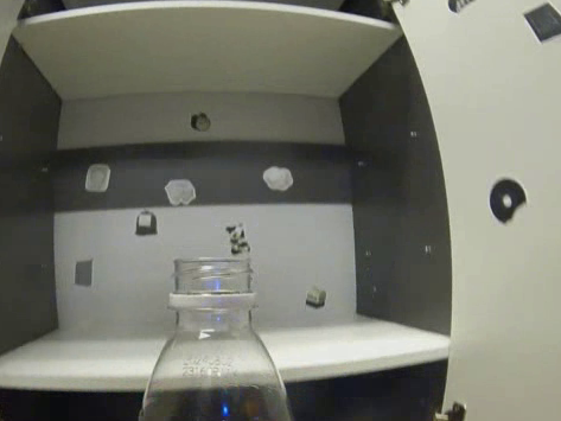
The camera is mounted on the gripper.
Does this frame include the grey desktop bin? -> No
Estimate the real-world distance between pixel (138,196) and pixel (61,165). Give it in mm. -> 145
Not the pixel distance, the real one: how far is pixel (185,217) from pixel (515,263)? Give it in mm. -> 463
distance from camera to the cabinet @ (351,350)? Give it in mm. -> 356
